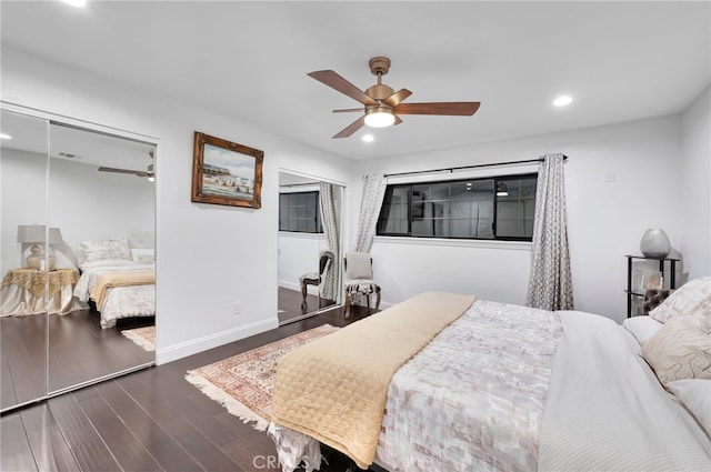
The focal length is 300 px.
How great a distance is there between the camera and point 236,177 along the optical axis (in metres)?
3.34

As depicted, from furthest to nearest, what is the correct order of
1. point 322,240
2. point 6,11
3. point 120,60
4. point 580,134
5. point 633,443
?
point 322,240, point 580,134, point 120,60, point 6,11, point 633,443

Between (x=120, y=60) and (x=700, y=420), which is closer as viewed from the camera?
(x=700, y=420)

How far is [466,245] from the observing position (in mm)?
4227

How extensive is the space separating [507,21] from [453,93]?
87 centimetres

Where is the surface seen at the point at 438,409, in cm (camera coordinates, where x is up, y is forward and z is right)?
(-73, 126, 35)

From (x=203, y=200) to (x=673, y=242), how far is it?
4.84m

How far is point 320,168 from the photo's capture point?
4531mm

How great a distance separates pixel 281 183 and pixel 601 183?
5008 millimetres

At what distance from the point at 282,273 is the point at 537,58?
5.52m

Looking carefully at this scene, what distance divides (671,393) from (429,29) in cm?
219

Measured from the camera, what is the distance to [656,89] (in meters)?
2.51

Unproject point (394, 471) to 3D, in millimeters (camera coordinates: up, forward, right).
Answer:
(-1123, 1417, 188)

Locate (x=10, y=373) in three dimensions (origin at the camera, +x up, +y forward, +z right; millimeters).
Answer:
(-1068, 2303, -2673)

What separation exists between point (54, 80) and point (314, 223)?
4.02 m

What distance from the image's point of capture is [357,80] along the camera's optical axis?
7.86 feet

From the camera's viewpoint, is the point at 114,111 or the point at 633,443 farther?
the point at 114,111

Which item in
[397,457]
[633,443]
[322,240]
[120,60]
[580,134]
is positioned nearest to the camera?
[633,443]

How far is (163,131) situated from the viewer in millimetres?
2793

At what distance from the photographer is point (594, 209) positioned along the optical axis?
3398mm

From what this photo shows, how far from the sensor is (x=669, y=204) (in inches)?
121

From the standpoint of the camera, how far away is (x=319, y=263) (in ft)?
17.4

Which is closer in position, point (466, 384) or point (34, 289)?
point (466, 384)
